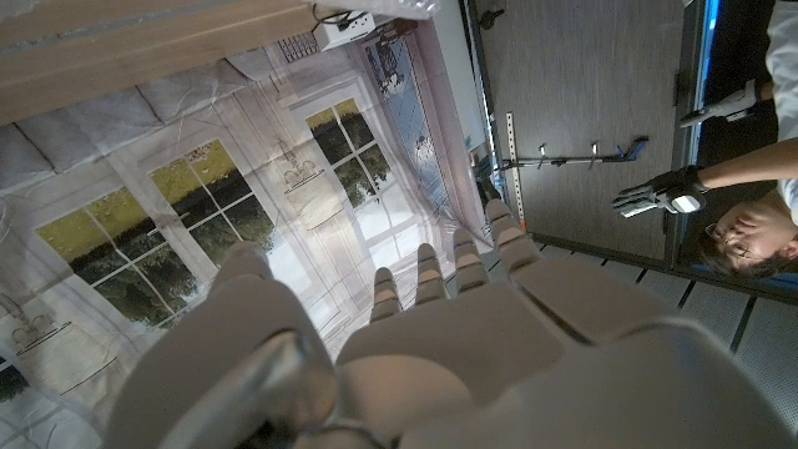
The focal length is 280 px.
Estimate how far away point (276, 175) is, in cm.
64.9
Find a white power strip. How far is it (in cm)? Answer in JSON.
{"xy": [333, 35], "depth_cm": 65.7}
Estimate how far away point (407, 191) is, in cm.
85.7
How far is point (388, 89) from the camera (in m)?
0.836
